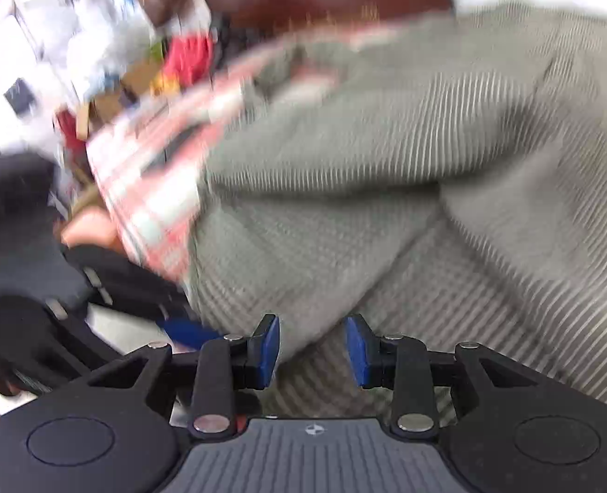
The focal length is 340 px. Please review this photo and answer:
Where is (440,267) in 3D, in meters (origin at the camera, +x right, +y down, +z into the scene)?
(0.073, 0.012, 0.177)

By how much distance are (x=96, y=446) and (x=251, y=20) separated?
1094 millimetres

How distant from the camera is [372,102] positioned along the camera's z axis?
0.24 meters

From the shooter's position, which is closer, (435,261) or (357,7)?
(435,261)

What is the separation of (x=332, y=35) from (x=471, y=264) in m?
0.68

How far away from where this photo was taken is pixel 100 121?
47.73 inches

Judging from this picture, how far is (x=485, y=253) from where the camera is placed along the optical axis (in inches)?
6.41

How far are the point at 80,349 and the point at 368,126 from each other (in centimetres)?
21.3

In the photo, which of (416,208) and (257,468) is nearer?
(257,468)

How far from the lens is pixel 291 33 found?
2.648 ft

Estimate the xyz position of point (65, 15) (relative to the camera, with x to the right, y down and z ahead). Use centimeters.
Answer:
(-156.3, -148.3, 148.0)

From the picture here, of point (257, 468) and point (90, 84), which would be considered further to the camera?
point (90, 84)

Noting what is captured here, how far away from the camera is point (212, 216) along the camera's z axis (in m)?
0.31

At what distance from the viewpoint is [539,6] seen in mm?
316

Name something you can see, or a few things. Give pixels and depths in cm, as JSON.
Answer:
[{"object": "garment", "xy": [444, 169], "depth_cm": 18.6}]

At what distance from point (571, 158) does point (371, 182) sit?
0.469ft

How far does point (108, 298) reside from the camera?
181 millimetres

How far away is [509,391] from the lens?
0.195 ft
